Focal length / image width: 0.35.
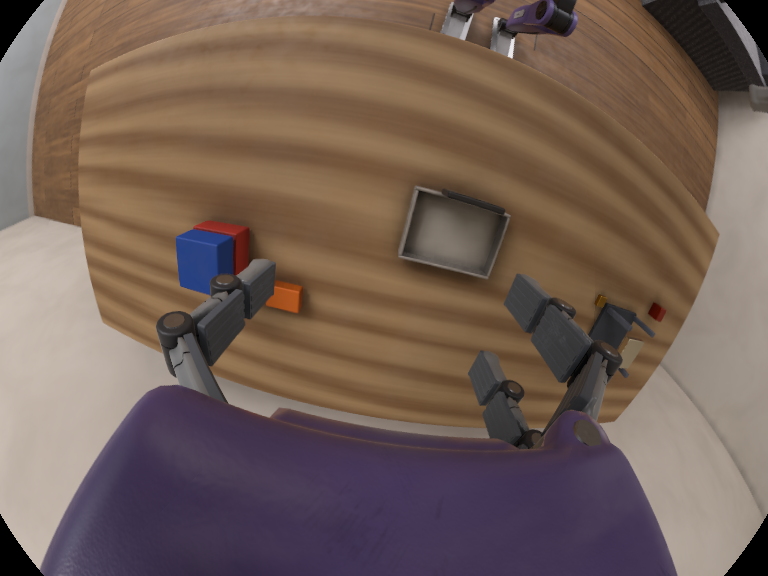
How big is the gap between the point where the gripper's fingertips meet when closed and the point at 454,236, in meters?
0.145

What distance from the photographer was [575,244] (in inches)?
10.14

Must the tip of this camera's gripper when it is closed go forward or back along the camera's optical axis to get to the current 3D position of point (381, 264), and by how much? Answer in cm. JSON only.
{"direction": "forward", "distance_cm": 13.1}

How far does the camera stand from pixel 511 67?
0.594 feet

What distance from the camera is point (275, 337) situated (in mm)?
324

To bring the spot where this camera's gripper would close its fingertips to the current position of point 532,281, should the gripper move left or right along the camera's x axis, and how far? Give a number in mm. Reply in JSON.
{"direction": "right", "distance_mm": 75}

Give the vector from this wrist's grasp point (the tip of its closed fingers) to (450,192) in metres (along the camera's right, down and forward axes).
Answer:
(0.050, -0.084, 0.050)

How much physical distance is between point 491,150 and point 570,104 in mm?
118

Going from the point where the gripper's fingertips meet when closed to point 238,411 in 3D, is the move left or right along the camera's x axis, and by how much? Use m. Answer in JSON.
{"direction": "left", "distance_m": 0.021}

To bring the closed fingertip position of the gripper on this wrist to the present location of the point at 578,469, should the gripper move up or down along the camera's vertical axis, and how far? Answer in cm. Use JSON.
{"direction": "down", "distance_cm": 1.9}

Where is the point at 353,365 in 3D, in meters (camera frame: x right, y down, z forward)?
(-0.040, 0.101, 0.338)

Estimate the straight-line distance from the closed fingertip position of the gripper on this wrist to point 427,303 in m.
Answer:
0.156

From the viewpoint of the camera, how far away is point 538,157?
0.220 meters

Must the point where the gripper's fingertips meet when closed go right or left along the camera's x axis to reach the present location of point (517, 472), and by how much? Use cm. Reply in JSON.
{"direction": "right", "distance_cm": 1.6}

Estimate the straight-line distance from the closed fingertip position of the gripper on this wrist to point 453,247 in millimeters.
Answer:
145

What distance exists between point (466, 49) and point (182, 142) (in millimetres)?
320

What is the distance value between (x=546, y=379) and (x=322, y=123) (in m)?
0.451

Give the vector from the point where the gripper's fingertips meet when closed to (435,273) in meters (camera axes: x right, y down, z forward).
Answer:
(0.053, -0.024, 0.133)

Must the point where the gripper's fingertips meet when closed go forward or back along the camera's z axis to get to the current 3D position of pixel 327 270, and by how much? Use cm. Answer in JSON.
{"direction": "forward", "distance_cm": 13.5}

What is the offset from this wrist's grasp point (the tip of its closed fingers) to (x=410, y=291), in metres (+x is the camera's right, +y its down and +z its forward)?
(0.027, -0.005, 0.143)
